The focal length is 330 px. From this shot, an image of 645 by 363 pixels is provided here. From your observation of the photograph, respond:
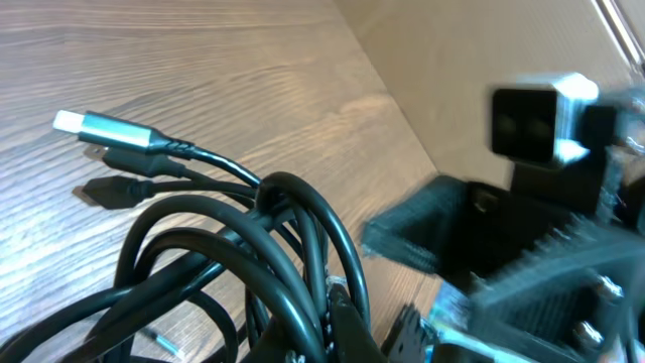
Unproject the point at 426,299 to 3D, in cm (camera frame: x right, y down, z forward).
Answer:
(20.1, 23.0, 63.5)

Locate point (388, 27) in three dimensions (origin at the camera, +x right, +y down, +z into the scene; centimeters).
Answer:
(16.0, -37.9, 80.2)

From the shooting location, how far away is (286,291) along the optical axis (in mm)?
68

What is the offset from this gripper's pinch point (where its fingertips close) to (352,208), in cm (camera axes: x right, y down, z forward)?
(5.2, 1.3, 49.5)

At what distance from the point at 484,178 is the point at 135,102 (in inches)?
30.27

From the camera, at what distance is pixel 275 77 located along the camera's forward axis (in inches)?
22.91

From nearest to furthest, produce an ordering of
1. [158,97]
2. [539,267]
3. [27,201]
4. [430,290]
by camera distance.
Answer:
[539,267], [27,201], [158,97], [430,290]

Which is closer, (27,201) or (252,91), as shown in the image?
(27,201)

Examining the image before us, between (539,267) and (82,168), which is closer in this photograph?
(539,267)

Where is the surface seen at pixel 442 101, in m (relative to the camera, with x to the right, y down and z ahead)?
(0.292, -0.197, 0.800)

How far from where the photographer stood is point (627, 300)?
0.419 feet

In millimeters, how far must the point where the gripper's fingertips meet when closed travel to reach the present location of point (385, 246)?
94

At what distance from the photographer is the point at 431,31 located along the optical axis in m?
0.75

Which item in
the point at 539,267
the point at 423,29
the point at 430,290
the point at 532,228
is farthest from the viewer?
the point at 423,29

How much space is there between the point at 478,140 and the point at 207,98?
633 millimetres

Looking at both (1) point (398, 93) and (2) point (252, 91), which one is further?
(1) point (398, 93)

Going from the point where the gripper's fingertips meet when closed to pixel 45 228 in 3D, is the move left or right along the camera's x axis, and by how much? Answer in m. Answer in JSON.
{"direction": "left", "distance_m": 0.253}

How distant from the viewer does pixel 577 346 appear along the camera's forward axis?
135mm

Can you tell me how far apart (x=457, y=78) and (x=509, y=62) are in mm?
110

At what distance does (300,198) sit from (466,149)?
0.82 meters

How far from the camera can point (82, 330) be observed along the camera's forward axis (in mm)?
287

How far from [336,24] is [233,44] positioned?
1.162 ft

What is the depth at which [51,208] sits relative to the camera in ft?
1.00

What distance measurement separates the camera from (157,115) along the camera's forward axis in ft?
1.34

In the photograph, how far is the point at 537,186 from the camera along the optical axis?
0.18 metres

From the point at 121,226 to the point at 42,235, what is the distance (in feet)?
0.20

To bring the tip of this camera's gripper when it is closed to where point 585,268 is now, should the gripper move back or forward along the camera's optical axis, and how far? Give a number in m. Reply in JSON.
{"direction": "forward", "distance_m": 0.029}
